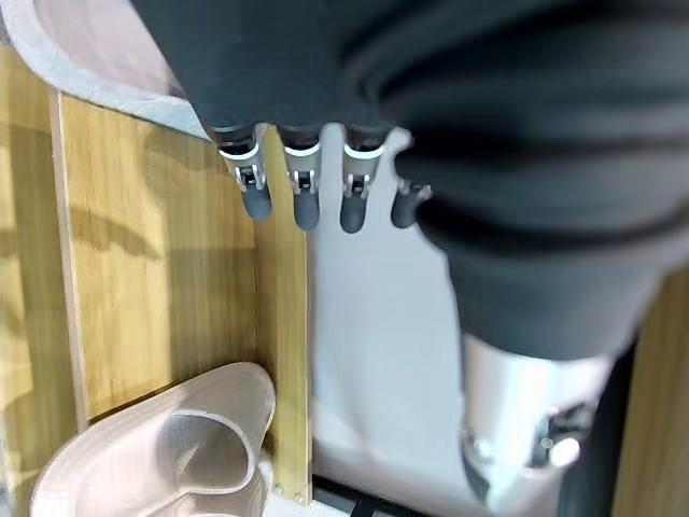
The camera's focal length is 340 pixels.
How much further away from here is the surface at 76,352 than the surface at 406,88? Measure in cm.
Answer: Roughly 20.1 centimetres
how far away is the surface at 602,32 from the camera in this shot
Measure in cm.
Answer: Roughly 3.9 centimetres
How far away from the viewer does the surface at 528,282 sit? Measure in cm.
Answer: Roughly 5.8 centimetres
What's the as-the-crow-flies distance from the surface at 417,155 to the surface at 406,88? Measure in cm.
Answer: Roughly 1.2 centimetres
What's the camera's distance to the surface at 243,82? Measure in cm.
Answer: Roughly 6.9 centimetres
Report the depth value at the surface at 538,456. Measure in cm.
Answer: Roughly 7.4 centimetres
The surface at 602,32 from the surface at 528,282, distance? Measure in cm.
Answer: Roughly 3.5 centimetres
Please report the distance between the lens and the surface at 417,155. Measure in cm.
Answer: Roughly 6.3 centimetres
